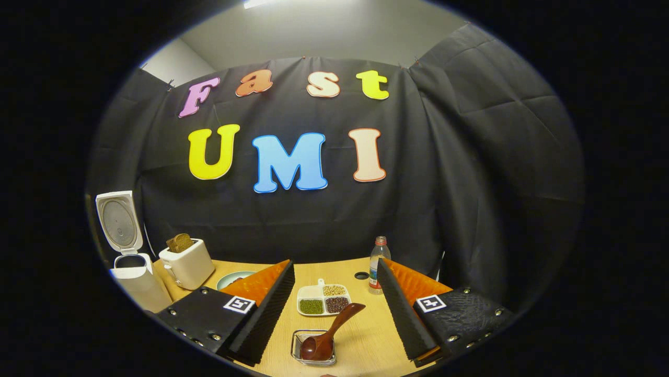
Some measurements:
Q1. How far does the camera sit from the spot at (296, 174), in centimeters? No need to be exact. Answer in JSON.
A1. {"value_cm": 78}

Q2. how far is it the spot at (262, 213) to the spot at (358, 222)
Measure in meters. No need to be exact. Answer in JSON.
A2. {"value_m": 0.47}

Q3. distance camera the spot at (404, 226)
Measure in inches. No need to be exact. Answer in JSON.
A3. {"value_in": 31}

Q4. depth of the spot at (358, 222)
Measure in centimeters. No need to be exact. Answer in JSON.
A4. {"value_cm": 81}

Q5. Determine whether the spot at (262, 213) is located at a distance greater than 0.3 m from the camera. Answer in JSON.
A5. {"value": true}

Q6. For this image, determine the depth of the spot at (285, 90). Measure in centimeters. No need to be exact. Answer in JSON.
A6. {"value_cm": 77}

